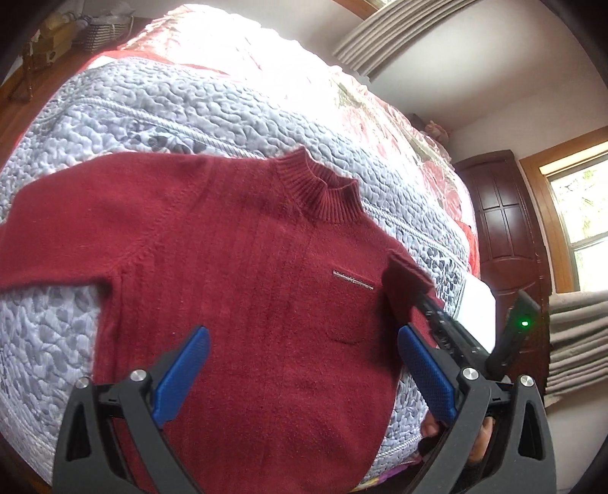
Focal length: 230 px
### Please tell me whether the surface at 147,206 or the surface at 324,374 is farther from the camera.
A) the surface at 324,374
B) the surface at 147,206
A

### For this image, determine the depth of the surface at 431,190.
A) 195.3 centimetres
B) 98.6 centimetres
B

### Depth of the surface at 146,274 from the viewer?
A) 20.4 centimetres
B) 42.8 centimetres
A

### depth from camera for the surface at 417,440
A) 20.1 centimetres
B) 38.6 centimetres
B

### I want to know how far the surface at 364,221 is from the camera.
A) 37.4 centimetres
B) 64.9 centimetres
A

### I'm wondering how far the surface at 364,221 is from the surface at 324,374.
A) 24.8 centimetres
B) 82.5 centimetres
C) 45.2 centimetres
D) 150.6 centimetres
A

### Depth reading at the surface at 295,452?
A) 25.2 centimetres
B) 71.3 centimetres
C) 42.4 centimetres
A

